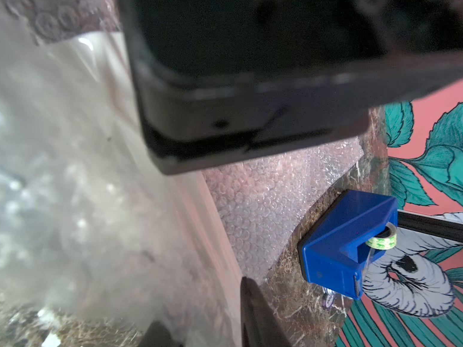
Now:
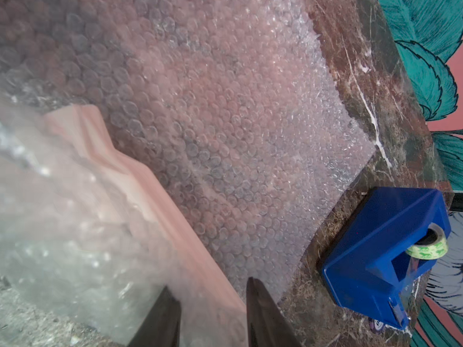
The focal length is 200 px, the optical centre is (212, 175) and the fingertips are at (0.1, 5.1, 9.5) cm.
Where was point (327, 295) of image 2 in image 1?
[300, 271]
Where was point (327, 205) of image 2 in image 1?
[317, 193]
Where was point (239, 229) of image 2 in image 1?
[251, 196]
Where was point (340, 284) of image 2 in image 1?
[315, 260]
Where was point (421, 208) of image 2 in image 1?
[383, 209]
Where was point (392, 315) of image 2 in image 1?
[353, 287]
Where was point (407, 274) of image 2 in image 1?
[368, 257]
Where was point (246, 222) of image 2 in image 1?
[257, 191]
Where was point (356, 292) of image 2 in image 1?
[327, 268]
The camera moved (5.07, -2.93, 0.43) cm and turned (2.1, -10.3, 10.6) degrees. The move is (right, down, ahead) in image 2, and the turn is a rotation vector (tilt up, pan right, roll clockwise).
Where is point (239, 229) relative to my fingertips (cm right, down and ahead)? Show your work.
In image 1: (251, 196)
Lens distortion: small
With the camera's turn undone = (251, 196) rotated by (-2.1, 10.3, -10.6) degrees = (294, 193)
Shift in x = 294 − 239 = 55 px
Pixels from centre = 294 − 212 = 82 px
Depth = (focal length × move right − pixels from centre × move ahead) ÷ shift = (200 × 5.07 − 82 × 0.43) ÷ 55 = (1014 − 35.26) ÷ 55 = 978.74 ÷ 55 = 17.8 cm
Right of the camera ≈ 2.4 cm
Down from the camera ≈ 4.4 cm
Offset = (right, down, depth) − fingertips = (2.4, 4.4, 17.8) − (0.1, 5.1, 9.5) = (2.3, -0.7, 8.3) cm
If I closed now, would that point be between the fingertips? no
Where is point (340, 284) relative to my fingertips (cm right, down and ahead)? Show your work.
In image 1: (315, 260)
Lens distortion: small
With the camera's turn undone = (315, 260) rotated by (-2.1, 10.3, -10.6) degrees = (385, 253)
Shift in x = 385 − 340 = 45 px
Pixels from centre = 385 − 212 = 173 px
Depth = (focal length × move right − pixels from centre × move ahead) ÷ shift = (200 × 5.07 − 173 × 0.43) ÷ 45 = (1014 − 74.39) ÷ 45 = 939.61 ÷ 45 = 20.9 cm
Right of the camera ≈ 13.4 cm
Down from the camera ≈ 10.6 cm
Offset = (right, down, depth) − fingertips = (13.4, 10.6, 20.9) − (0.1, 5.1, 9.5) = (13.3, 5.5, 11.4) cm
If I closed now, would that point be between the fingertips? no
